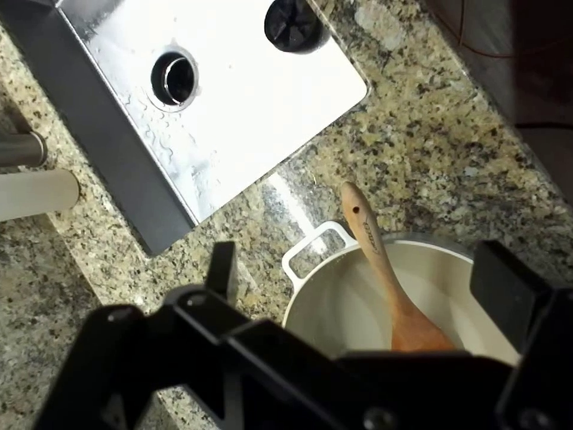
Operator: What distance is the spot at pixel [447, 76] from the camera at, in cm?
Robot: 46.5 cm
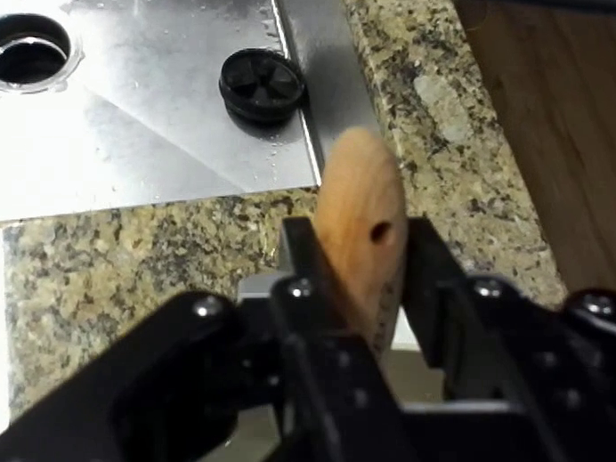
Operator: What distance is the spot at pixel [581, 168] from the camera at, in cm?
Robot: 162.7 cm
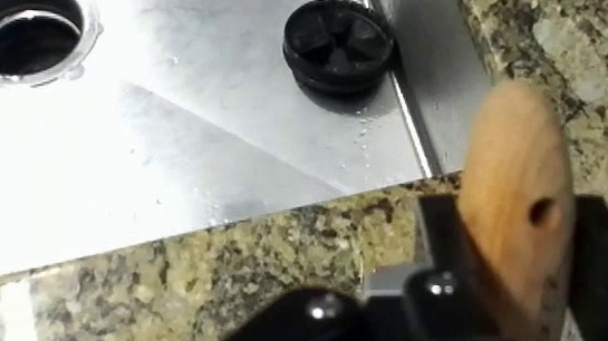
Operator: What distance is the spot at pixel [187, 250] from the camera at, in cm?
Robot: 40.3 cm
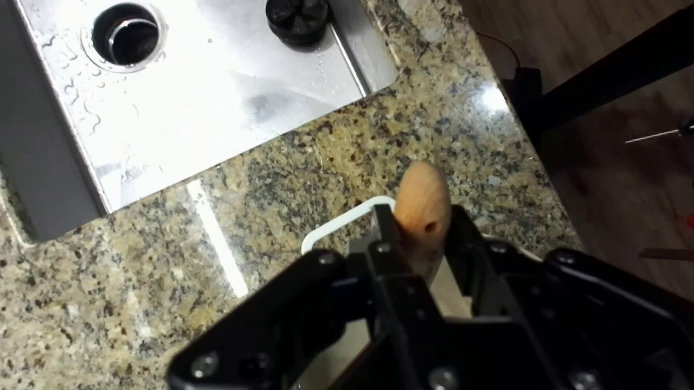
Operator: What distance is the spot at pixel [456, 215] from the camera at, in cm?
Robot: 16.1 cm
